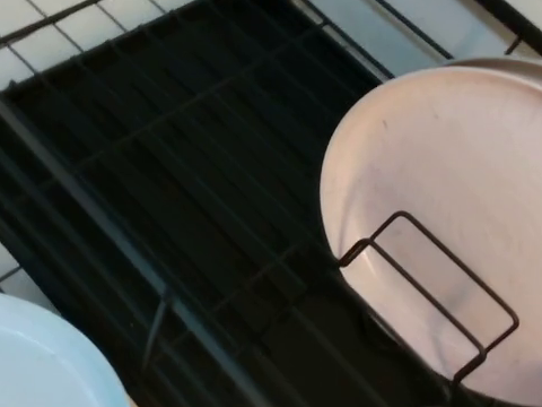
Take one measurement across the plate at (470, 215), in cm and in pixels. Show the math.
True span: about 18.7 cm
Edge pixels: (456, 63), (456, 373)
Span in pixels = 373 - 63 = 310 px
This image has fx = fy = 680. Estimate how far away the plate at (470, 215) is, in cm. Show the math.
Depth = focal length * true span / span in pixels = 680 * 18.7 / 310 = 41.0 cm
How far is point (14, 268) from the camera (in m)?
0.442
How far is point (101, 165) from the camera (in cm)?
48.9
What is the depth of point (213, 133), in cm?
52.7
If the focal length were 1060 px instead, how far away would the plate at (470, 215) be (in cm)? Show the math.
Depth = focal length * true span / span in pixels = 1060 * 18.7 / 310 = 63.9 cm
